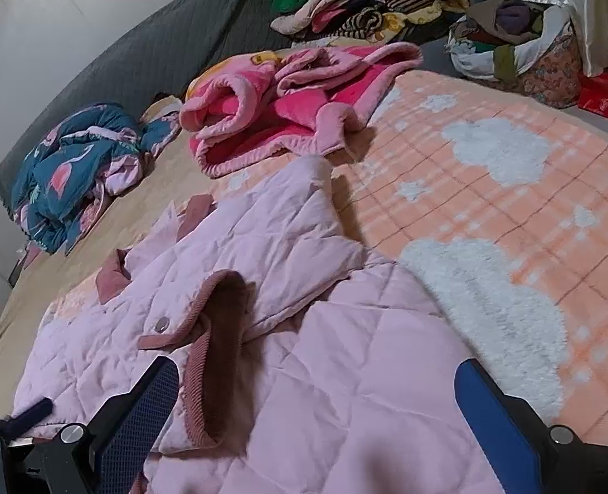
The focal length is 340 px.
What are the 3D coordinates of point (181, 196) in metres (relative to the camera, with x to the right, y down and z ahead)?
(-0.261, -0.109, 0.693)

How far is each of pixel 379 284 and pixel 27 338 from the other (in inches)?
39.35

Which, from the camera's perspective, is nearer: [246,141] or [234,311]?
[234,311]

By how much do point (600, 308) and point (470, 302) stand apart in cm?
9.8

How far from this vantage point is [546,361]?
0.161 m

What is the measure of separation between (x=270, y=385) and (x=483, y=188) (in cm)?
25.5

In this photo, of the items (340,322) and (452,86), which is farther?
(452,86)

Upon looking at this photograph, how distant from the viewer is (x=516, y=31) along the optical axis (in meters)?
0.891

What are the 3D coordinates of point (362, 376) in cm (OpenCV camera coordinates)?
(3.5, 7.8, 19.3)

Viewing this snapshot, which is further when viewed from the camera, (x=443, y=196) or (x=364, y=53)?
(x=364, y=53)

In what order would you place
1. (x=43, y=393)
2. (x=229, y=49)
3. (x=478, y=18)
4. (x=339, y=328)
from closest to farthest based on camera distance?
(x=339, y=328), (x=43, y=393), (x=478, y=18), (x=229, y=49)

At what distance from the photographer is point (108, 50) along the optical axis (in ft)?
5.111

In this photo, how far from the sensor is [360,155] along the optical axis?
0.441 metres

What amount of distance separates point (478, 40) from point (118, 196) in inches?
57.70

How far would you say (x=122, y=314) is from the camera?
0.313m

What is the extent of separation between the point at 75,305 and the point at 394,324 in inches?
26.92

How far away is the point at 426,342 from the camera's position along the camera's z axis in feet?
0.606

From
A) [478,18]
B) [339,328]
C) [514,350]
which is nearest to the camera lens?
[514,350]

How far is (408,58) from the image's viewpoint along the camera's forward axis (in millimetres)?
644

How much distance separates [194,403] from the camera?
0.195 metres

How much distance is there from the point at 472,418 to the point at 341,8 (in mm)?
1580

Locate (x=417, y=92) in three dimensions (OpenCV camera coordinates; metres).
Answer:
(0.183, -0.257, 0.502)

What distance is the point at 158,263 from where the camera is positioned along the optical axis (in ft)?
1.160
